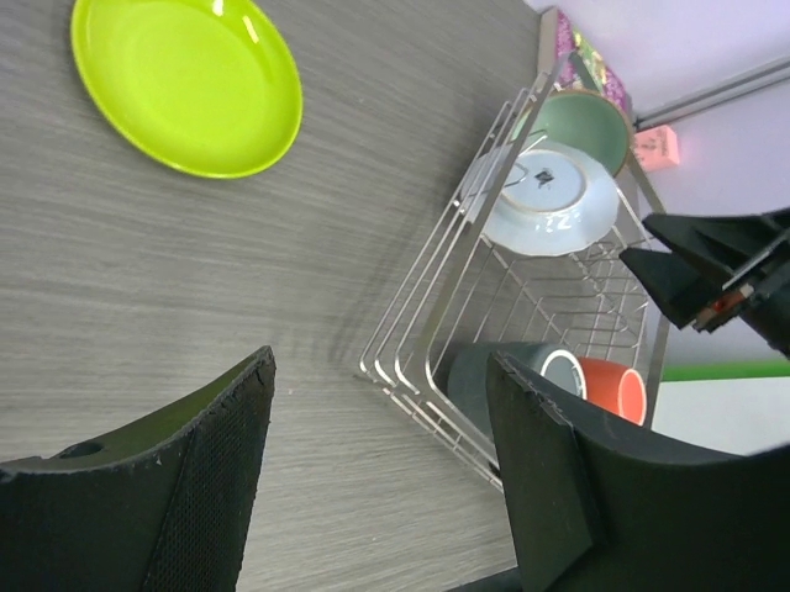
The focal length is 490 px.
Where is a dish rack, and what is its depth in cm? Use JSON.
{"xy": [514, 290], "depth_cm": 55.3}
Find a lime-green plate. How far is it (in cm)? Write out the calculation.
Location: (193, 79)
Endpoints: (88, 88), (300, 88)
Apparent span = 300 - 88 = 212 px
Actual span ≈ 14.5 cm
Distance from the camera = focal length × actual span / apparent span = 490 × 14.5 / 212 = 33.5 cm
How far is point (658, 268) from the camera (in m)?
0.431
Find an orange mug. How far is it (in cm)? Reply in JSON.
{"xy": [615, 387], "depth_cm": 42.2}
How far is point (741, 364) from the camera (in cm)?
70.6
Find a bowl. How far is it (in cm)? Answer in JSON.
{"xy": [558, 204], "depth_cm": 43.4}
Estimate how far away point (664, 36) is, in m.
0.710
